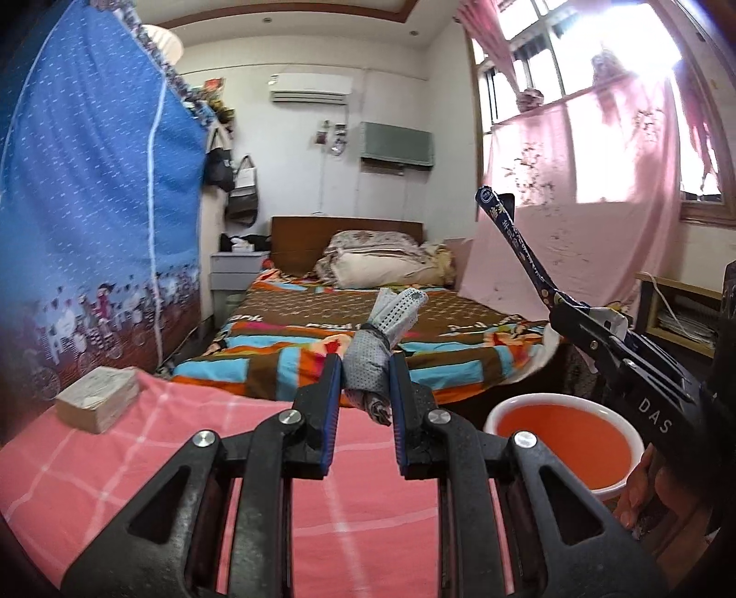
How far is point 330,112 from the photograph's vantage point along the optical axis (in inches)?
93.15

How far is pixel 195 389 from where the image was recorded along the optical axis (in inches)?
13.35

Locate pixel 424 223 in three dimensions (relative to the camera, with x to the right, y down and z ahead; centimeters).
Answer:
(61.5, -70.3, 273.4)

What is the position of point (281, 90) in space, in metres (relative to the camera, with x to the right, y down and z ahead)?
(-0.773, -1.920, 2.097)

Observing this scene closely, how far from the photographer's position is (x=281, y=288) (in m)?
1.821

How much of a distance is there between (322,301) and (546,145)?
60.91 inches

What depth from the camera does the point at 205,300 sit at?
1827 mm

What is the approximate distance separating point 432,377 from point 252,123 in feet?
8.976

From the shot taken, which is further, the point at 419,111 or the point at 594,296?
the point at 419,111

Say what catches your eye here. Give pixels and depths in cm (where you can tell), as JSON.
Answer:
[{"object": "crumpled grey dotted wrapper", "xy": [368, 364], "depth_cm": 11.3}, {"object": "orange liner", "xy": [563, 442], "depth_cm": 37.4}, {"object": "blue fabric wardrobe", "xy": [92, 207]}, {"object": "pink curtain", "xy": [574, 207], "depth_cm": 102.4}, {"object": "striped cover", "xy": [317, 361]}, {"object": "blue bag", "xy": [510, 239]}]

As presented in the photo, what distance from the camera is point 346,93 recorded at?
7.236 ft

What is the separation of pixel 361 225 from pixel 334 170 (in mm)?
597

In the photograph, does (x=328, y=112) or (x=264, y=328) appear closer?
(x=264, y=328)

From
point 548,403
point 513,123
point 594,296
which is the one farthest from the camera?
point 513,123

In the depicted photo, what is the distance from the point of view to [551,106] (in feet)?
3.364

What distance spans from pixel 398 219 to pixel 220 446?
9.070ft

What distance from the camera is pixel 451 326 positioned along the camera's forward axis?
1.146 metres

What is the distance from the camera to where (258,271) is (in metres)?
2.083
